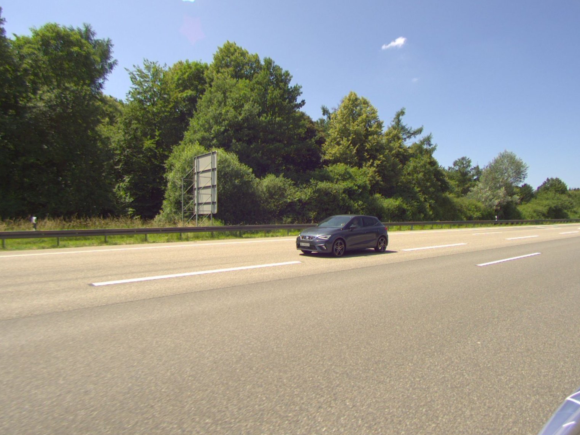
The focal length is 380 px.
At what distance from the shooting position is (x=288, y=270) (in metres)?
9.75

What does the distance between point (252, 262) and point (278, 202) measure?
20.0 m

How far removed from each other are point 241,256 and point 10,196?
23410 mm

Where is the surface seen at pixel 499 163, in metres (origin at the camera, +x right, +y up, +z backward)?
(33.89, 8.41, -62.51)

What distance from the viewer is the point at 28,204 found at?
29.0m

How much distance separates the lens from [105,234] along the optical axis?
17.6 meters

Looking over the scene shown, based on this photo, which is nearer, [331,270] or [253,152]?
[331,270]

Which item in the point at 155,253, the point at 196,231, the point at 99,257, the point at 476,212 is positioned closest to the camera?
the point at 99,257

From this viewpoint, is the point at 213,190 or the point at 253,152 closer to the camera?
the point at 213,190

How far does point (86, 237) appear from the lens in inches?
796

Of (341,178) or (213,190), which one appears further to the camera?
(341,178)

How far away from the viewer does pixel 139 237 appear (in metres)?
19.2

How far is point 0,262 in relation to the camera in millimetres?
10882

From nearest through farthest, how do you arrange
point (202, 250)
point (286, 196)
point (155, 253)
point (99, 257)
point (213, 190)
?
1. point (99, 257)
2. point (155, 253)
3. point (202, 250)
4. point (213, 190)
5. point (286, 196)

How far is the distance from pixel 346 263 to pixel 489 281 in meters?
3.82

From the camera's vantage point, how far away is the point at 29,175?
28.2 metres

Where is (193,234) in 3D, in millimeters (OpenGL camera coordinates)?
(-5556, -927, -21549)

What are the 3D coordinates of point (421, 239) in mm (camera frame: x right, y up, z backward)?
(7443, -1181, -21657)

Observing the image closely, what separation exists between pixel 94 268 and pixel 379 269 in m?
7.65

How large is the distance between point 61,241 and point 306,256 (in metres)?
13.6

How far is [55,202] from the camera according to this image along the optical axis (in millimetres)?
28059

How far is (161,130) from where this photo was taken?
47.1 m

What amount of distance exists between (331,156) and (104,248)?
34.7 metres
